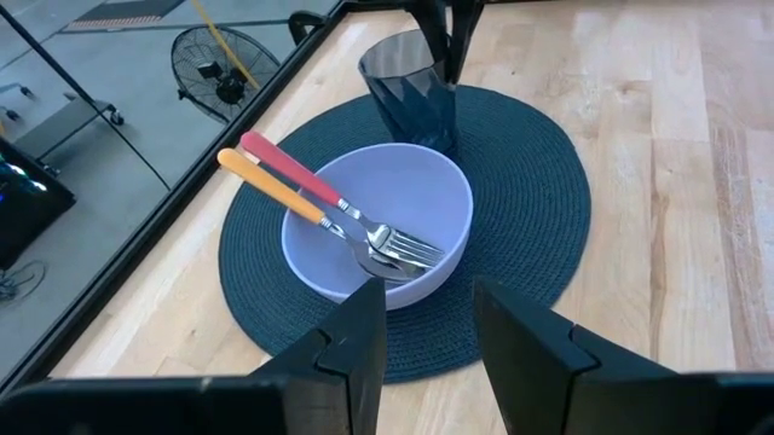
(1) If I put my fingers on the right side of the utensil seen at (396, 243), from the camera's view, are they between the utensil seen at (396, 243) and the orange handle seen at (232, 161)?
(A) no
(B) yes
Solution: (A)
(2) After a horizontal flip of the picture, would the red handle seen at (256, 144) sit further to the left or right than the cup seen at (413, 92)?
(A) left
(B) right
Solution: (B)
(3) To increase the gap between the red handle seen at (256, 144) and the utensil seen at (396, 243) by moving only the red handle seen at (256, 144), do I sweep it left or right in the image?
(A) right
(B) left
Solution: (B)
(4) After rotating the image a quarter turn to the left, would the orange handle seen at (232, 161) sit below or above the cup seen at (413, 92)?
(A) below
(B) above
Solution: (A)
